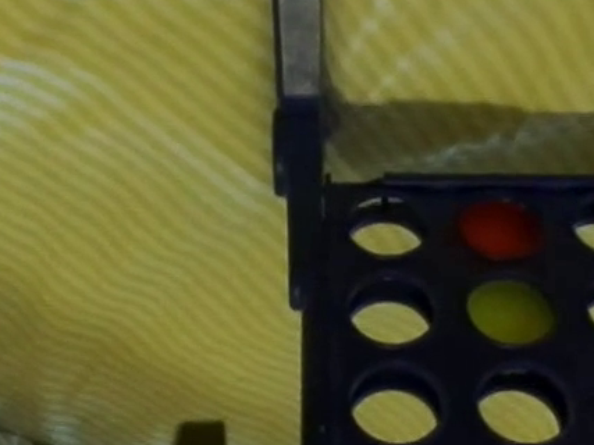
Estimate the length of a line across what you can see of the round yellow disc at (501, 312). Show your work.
Physical size ≈ 2.4 cm
Edges: (468, 312), (552, 312)
Size in pixels = 552 - 468 = 84 px
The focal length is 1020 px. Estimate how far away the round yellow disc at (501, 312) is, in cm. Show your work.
Depth = focal length * physical size / size in pixels = 1020 * 2.4 / 84 = 29.1 cm
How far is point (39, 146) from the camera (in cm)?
35.4
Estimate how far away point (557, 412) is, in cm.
27.7
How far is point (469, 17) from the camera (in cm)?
31.1
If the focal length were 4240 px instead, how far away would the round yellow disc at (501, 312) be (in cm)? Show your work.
Depth = focal length * physical size / size in pixels = 4240 * 2.4 / 84 = 121.1 cm
